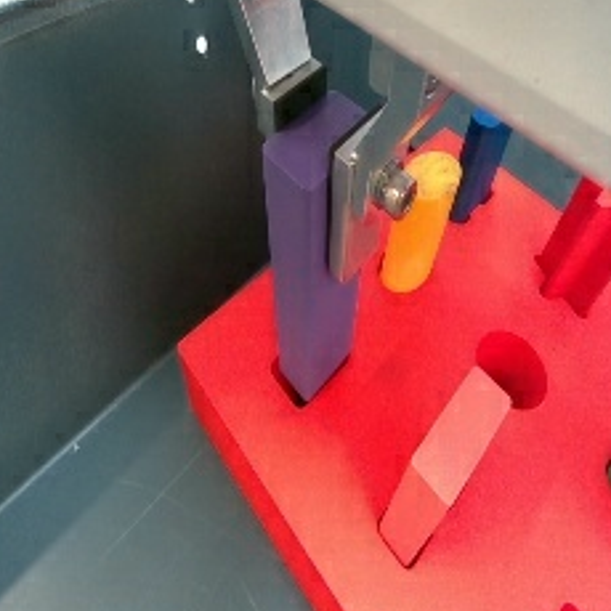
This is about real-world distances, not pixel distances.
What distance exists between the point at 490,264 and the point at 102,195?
21.4 cm

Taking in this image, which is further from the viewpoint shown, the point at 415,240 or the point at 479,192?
the point at 479,192

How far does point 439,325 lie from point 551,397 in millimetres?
58

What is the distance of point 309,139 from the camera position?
0.421 ft

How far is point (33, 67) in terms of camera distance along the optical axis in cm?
17.0

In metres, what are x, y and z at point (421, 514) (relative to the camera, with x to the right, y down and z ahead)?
(0.038, 0.052, 0.136)

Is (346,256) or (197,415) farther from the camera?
(197,415)

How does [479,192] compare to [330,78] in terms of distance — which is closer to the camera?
[479,192]

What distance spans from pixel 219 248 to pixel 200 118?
62 millimetres

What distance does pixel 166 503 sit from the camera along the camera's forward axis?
8.51 inches

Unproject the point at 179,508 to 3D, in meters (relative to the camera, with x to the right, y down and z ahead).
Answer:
(-0.066, 0.080, 0.215)

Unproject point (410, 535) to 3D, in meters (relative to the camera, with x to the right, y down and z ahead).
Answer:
(0.037, 0.061, 0.147)

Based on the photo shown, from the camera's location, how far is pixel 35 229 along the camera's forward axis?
187mm

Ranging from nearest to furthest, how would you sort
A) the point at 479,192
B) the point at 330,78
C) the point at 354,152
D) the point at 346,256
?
the point at 354,152 < the point at 346,256 < the point at 479,192 < the point at 330,78

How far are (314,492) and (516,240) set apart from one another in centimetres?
17.4

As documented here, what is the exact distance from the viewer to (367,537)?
0.545 ft

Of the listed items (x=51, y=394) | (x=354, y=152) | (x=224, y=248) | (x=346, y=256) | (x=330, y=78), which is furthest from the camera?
(x=330, y=78)

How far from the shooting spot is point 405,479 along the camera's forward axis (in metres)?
0.134

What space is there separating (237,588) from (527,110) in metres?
0.196

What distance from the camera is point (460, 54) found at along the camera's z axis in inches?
2.74

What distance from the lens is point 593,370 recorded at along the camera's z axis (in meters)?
0.211

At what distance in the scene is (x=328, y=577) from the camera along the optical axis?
0.520ft

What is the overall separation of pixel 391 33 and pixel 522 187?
241 millimetres
